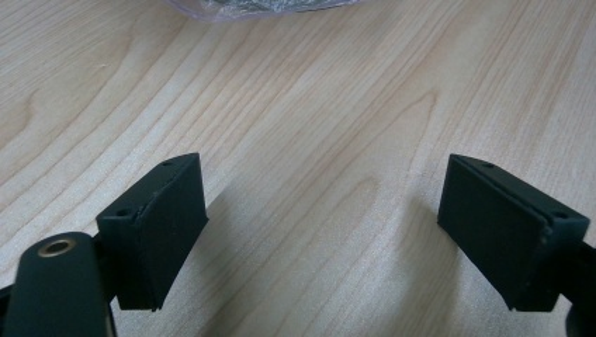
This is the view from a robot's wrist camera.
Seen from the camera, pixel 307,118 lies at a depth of 12 cm.
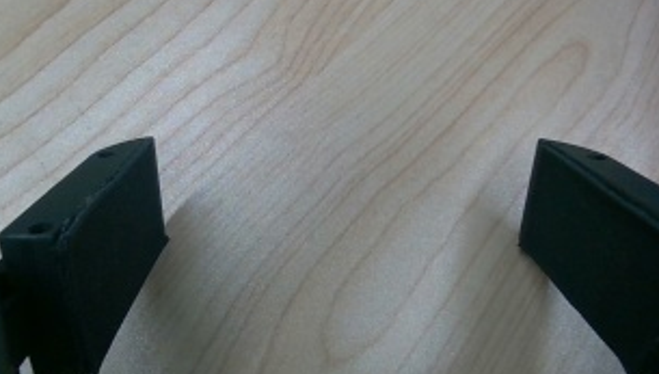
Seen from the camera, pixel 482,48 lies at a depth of 13 cm.
